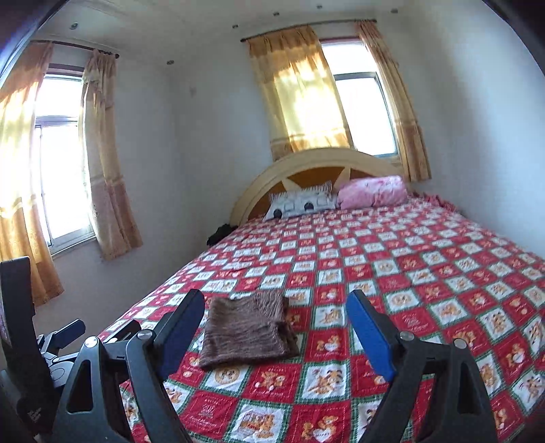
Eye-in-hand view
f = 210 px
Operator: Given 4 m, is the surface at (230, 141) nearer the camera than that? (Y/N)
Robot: Y
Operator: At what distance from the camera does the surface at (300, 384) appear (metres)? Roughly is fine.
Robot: Depth: 0.29 m.
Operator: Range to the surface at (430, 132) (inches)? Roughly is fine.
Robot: About 59 in.
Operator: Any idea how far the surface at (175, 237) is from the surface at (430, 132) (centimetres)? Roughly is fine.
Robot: I'd say 282 cm.
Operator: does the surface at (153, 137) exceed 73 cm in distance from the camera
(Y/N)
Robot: Y
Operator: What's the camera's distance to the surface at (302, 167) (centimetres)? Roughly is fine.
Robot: 189 cm or so.
